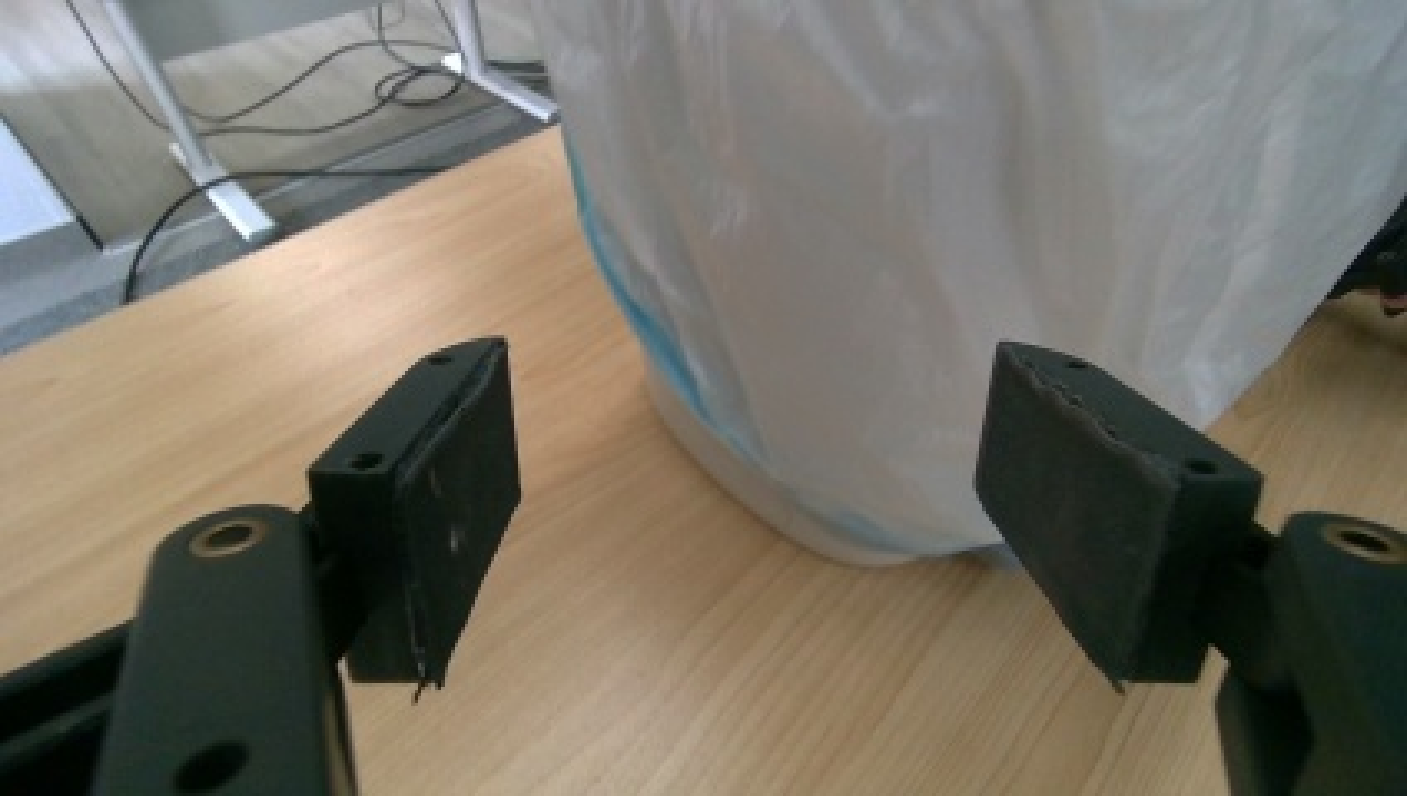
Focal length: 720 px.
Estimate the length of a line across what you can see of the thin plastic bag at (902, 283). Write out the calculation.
Real span ≈ 21.4 cm
Edges: (608, 283), (1332, 283)
Apparent span = 1332 − 608 = 724 px
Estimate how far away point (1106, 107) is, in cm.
13.5
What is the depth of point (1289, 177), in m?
0.158
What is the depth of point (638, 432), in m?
0.360
